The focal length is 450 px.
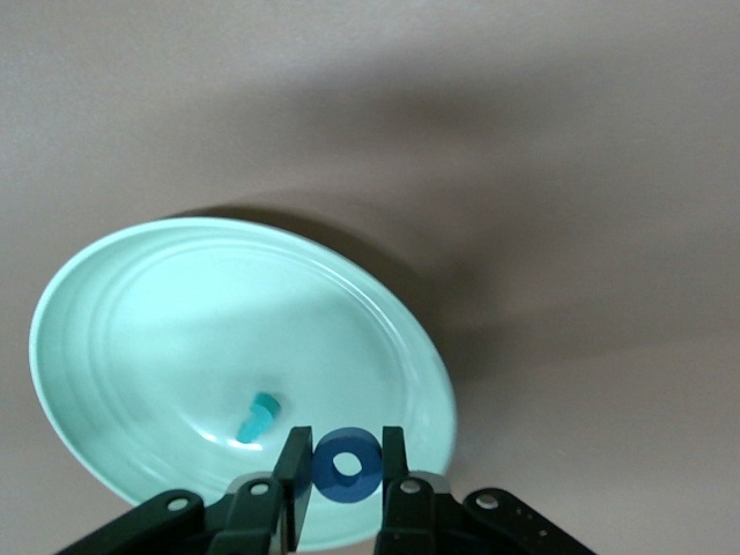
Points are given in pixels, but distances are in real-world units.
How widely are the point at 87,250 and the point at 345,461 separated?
13.0 centimetres

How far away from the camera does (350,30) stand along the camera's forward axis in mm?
154

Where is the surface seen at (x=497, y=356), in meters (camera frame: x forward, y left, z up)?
(0.211, -0.058, -0.035)

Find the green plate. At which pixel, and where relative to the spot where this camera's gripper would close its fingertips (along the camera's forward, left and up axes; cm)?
[140, 325], offset (4.8, 10.1, 4.2)

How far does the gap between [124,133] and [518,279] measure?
0.17 meters

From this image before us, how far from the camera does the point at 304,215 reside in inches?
7.34

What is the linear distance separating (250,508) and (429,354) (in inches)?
4.06

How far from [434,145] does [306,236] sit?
0.06 meters

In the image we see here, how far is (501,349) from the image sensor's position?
8.22 inches

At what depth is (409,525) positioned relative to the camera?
0.10 meters

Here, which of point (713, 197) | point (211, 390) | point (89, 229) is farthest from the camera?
point (211, 390)

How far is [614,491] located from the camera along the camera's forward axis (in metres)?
0.24

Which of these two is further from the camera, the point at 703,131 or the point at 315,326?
the point at 315,326

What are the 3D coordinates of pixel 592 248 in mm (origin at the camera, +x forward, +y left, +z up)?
(183, -90, 14)

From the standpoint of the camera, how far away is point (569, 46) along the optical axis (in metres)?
0.15

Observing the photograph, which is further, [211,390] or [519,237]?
[211,390]

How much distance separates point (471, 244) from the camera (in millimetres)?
186

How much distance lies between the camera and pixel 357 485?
147 mm
